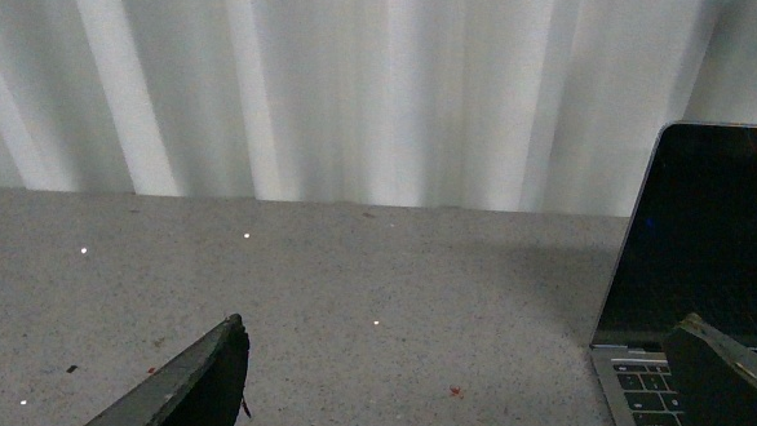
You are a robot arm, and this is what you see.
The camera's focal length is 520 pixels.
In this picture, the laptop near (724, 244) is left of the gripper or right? Right.
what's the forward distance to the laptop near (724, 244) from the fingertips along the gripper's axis 23.7 cm.
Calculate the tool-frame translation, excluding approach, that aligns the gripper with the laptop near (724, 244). 21.8 cm to the right; 12.8 cm down.
